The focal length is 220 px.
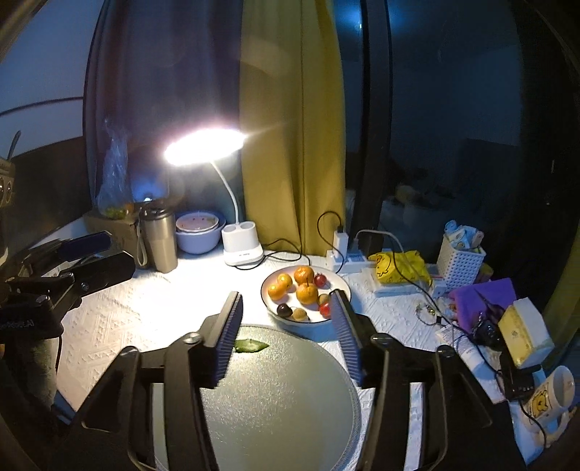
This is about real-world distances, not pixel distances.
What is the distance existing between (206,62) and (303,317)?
2.134 ft

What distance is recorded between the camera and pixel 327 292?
463 millimetres

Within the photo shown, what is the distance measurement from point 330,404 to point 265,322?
19.5 centimetres

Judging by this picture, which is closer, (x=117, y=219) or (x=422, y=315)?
(x=422, y=315)

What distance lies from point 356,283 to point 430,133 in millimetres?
456

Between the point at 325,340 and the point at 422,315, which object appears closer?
the point at 325,340

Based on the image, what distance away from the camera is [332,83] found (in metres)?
0.37

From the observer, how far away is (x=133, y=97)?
1.535 ft

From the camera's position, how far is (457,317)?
330 mm

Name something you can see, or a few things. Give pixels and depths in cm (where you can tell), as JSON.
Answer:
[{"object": "green leaf scrap", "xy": [252, 345], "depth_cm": 33.5}, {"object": "white plate", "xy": [311, 316]}, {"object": "round grey tray", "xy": [279, 398], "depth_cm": 24.9}]

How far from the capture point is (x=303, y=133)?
0.46 meters

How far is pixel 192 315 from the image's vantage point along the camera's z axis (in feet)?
1.27

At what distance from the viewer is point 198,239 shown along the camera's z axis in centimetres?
53.7

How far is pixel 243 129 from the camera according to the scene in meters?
0.47

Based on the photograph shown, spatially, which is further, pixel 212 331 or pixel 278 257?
pixel 278 257

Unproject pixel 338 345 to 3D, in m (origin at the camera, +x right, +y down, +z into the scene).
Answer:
(0.088, 0.185, 0.341)

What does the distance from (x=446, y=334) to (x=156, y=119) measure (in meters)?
0.89

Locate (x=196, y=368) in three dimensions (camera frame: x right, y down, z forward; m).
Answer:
(-0.032, 0.047, 0.065)
